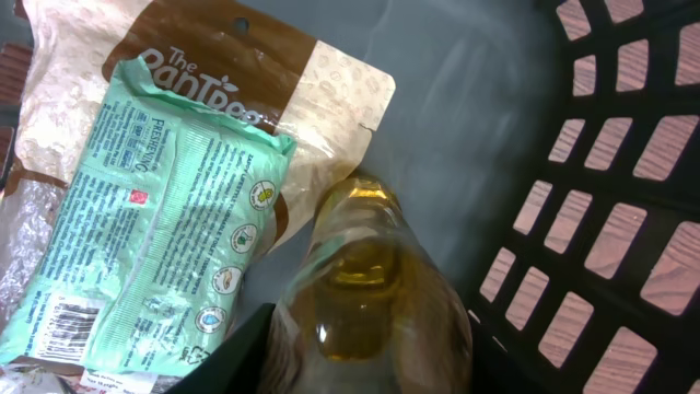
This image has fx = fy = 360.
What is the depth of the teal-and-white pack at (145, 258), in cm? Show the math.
True size ≈ 11.4 cm
Edge pixels: (98, 369), (209, 110)
Apparent size = √((209 - 98)² + (369 - 110)²) = 282 px
Distance from the camera = focal length · true size / apparent size = 360 · 11.4 / 282 = 14.6 cm
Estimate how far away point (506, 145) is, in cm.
18.0
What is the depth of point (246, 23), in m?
0.16
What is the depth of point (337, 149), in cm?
17.4
